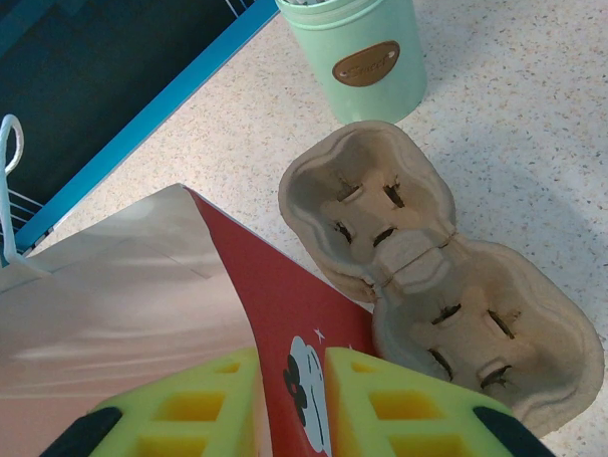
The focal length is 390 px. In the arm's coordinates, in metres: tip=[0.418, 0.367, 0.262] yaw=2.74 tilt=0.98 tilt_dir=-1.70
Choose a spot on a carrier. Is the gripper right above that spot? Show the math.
Carrier: at (427, 266)
Going straight down, the gripper lands at: (417, 401)
Error right in the image ≈ 0.029 m
Error up in the image ≈ 0.071 m
Image right, in the arm's axes = (cos(yaw), sin(yaw)) = (cos(2.74), sin(2.74)) = (-0.920, 0.391)
Image up, in the arm's axes = (-sin(yaw), cos(yaw)) = (-0.391, -0.920)
Move = error right × image right + error up × image up = 0.029 × (-0.920, 0.391) + 0.071 × (-0.391, -0.920) = (-0.054, -0.054) m
Goal = tip + move = (0.418, 0.367) + (-0.054, -0.054) = (0.364, 0.313) m
Distance to move = √((-0.054)² + (-0.054)²) = 0.076 m
Lined up (within 0.02 m)? 0.076 ≥ 0.02, so no
